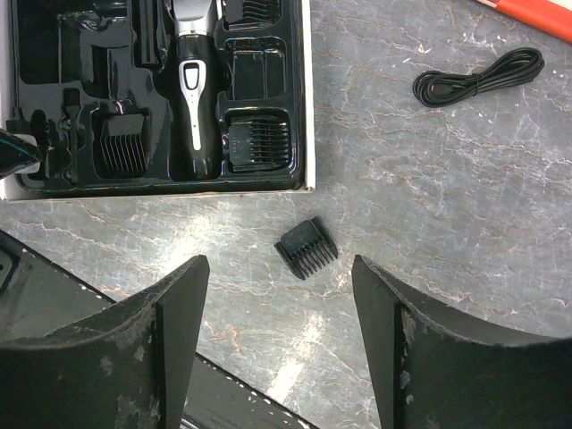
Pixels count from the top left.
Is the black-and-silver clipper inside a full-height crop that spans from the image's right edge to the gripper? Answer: no
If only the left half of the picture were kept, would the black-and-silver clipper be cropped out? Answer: no
